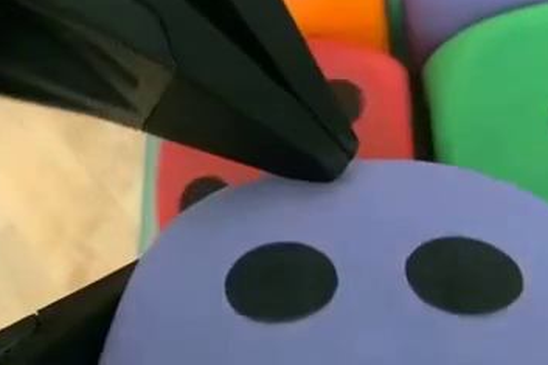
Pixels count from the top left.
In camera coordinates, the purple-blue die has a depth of 2.7 inches.
